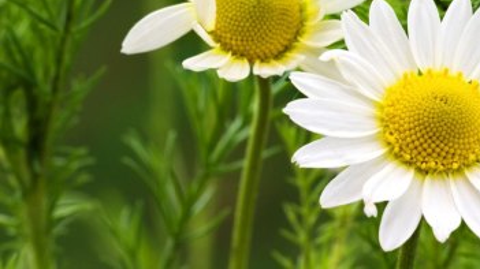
the white daisy near (441, 116) depth: 187 millimeters
lens-to-yellow disc floret near (436, 122) distance: 187 millimeters
Euclidean the yellow disc floret near (436, 122)–the white petal near (332, 118): 13 millimeters
distance camera to the white petal near (332, 118): 182 millimeters
sensor-to-point at (390, 52) distance: 187 millimeters
